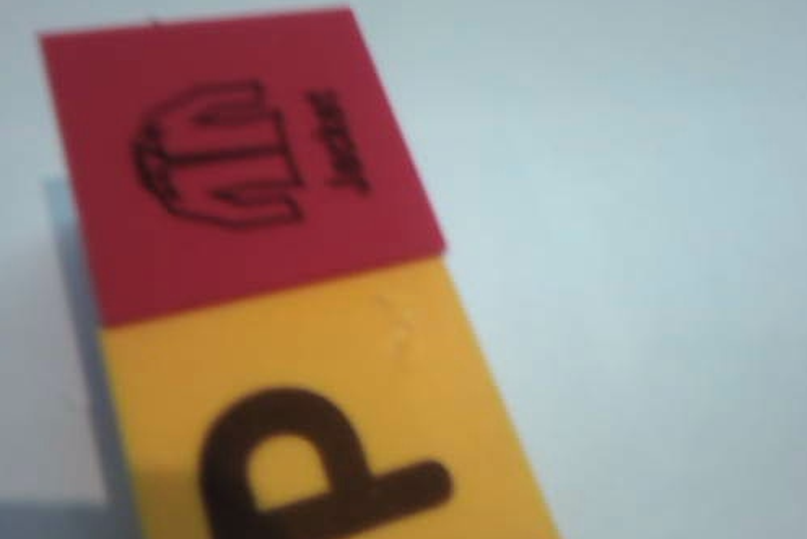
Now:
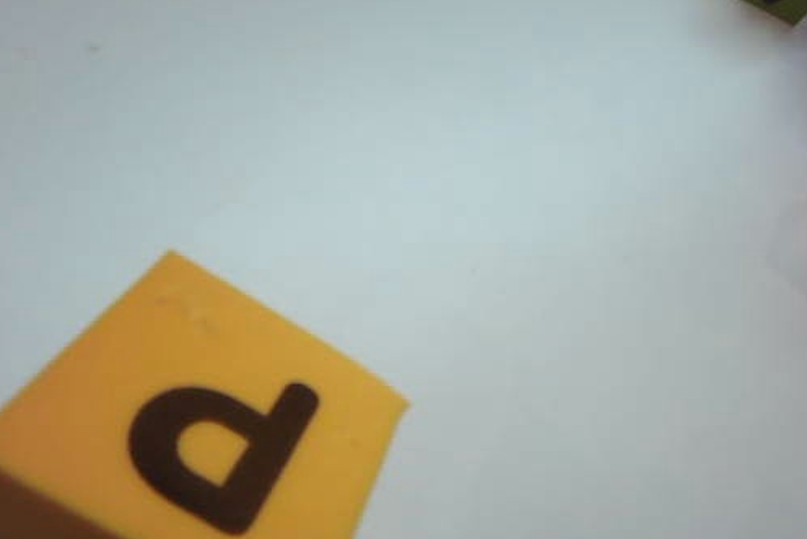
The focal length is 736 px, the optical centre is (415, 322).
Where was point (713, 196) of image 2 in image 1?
out of view
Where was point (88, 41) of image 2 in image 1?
out of view
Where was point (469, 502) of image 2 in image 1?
[761, 347]
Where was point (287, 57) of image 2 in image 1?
out of view
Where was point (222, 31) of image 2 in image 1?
out of view
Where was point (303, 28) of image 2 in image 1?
out of view
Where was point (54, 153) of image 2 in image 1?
out of view
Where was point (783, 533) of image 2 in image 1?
out of view
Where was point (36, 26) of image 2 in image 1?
out of view
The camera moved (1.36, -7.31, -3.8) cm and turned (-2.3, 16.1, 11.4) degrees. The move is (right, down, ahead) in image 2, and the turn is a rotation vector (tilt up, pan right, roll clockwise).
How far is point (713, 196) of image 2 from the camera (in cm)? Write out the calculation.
In image 1: out of view, so can't triangulate
Estimated depth ≈ 38.1 cm
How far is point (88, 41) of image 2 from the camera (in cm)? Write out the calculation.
In image 1: out of view, so can't triangulate
Estimated depth ≈ 26.6 cm
